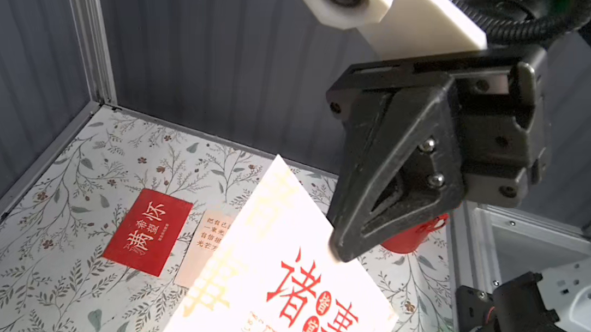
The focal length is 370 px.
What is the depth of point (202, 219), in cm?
62.0
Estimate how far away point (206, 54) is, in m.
0.661
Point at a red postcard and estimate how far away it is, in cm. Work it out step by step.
Location: (147, 231)
Opposite edges: (129, 268), (165, 194)
Apparent size = sqrt((165 - 129)^2 + (268 - 194)^2) = 82 px
Real size: about 13.7 cm
Distance from the camera = focal length * real size / apparent size = 370 * 13.7 / 82 = 61.8 cm
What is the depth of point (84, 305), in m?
0.510
